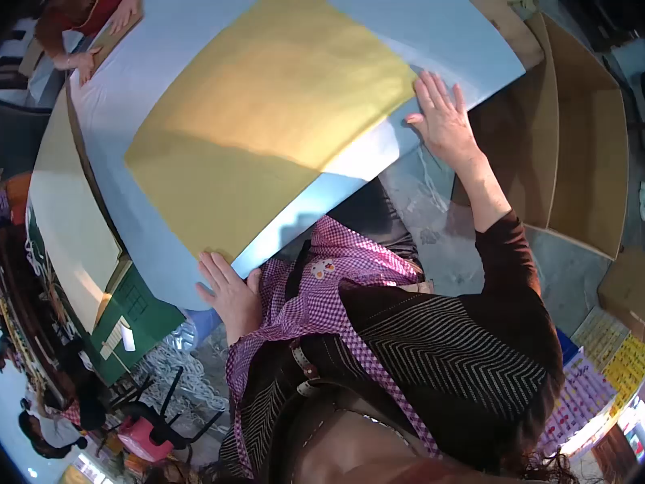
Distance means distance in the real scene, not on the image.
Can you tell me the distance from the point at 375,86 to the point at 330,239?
286 millimetres

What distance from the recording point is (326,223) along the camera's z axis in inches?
19.09

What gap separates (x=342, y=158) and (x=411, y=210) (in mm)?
582

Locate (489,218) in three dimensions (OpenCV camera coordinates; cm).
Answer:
(24.4, -3.5, 30.2)

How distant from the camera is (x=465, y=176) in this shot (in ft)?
1.010

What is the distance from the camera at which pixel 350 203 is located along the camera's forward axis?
1.505 ft

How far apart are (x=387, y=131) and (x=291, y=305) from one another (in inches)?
11.54

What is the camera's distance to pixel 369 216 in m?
0.447

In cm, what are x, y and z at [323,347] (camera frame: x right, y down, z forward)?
(0.1, 10.2, 22.7)

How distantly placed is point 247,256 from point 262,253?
0.096ft

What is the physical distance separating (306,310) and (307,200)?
0.555 feet

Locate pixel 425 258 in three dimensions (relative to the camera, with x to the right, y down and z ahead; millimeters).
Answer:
(391, 61, 886)

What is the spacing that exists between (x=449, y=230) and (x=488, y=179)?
2.080 ft

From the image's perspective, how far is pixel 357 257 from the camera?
43.0 cm

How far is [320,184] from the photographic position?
372 millimetres

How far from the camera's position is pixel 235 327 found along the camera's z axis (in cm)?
37.2

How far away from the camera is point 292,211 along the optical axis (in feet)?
1.267

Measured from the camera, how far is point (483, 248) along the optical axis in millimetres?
326
